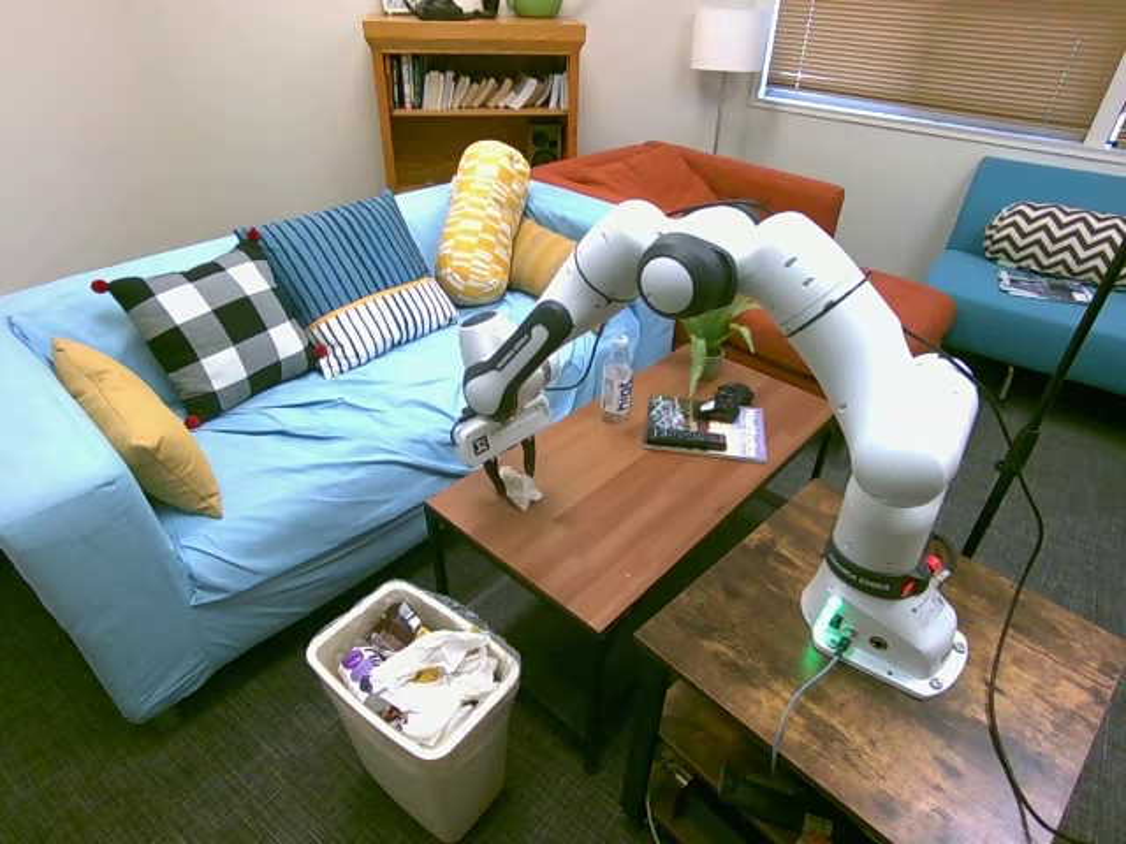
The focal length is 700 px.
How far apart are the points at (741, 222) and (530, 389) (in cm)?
41.9
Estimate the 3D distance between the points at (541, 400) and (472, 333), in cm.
20.5
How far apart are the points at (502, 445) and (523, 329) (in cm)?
33.0
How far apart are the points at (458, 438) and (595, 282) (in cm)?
42.2
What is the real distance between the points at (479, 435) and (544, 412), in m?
0.144
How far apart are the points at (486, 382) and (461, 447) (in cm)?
20.0
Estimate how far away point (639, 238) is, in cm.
88.9
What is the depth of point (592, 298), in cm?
96.0
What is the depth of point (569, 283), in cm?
96.7
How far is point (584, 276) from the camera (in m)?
0.950
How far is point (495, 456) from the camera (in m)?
1.282
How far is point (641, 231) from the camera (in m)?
0.887
